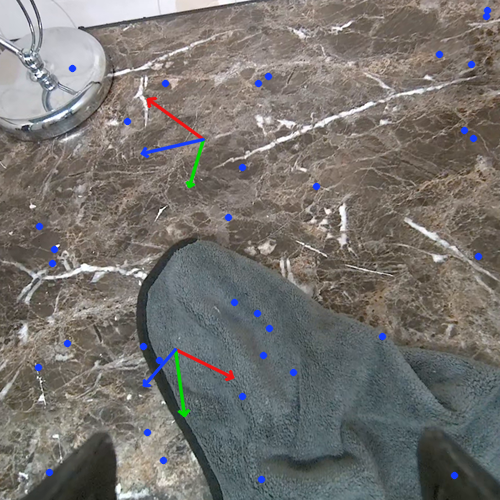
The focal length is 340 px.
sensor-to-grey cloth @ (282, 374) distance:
0.247 meters.
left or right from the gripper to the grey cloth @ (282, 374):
Right.
